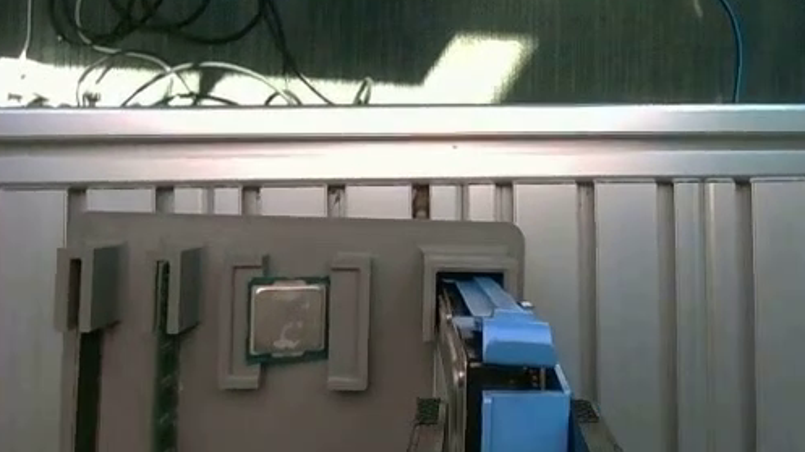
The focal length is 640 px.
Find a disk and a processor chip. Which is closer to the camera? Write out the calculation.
Disk: pixel (496, 342), depth ≈ 15.7 cm
Processor chip: pixel (285, 318), depth ≈ 28.4 cm
Depths: 15.7 < 28.4
Closer: disk
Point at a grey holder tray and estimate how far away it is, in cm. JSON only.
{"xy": [149, 243], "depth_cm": 28.9}
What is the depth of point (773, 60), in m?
1.192
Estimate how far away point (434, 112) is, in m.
0.310
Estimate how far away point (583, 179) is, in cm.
31.4
